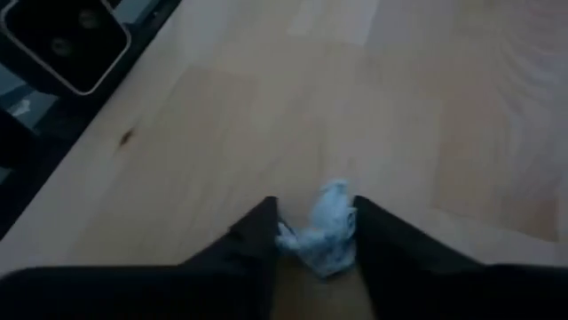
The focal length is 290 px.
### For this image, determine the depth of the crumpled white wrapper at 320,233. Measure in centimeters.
9.8 cm

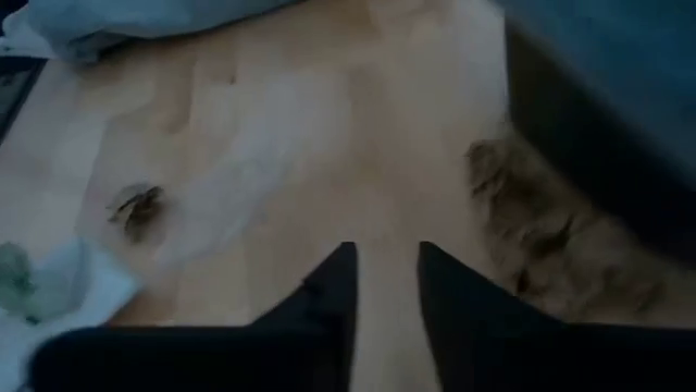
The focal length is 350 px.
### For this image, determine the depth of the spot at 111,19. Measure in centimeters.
34.2 cm

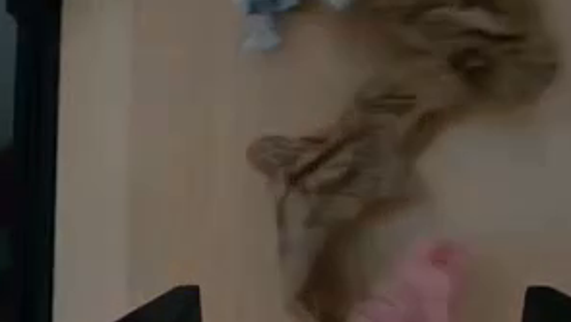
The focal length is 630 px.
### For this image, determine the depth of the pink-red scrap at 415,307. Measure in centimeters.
18.1 cm

